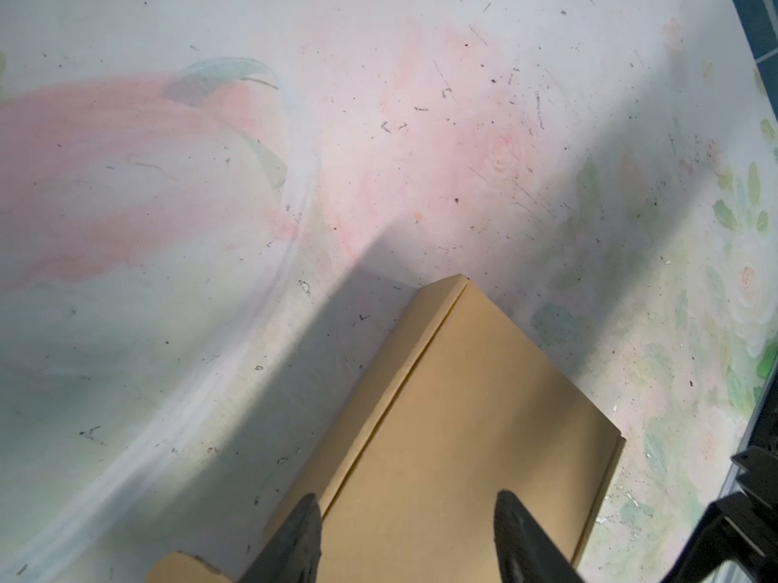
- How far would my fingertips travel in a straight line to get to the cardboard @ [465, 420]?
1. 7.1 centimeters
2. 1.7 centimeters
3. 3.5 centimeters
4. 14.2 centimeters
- 1
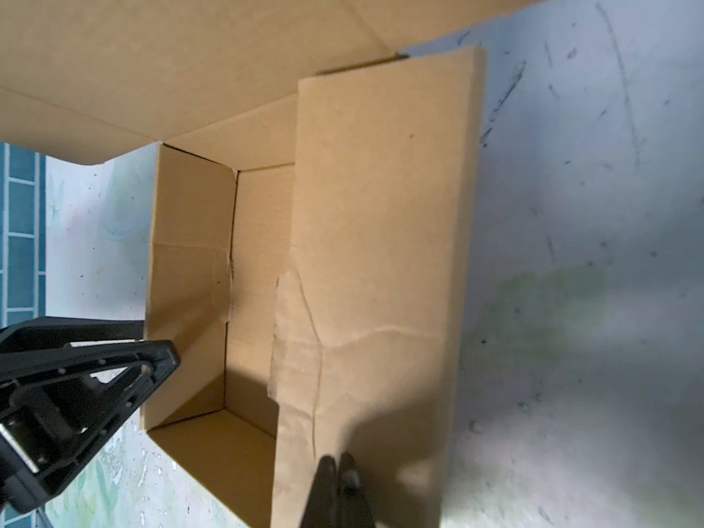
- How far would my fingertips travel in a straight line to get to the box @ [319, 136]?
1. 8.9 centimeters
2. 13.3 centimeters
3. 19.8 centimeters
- 1
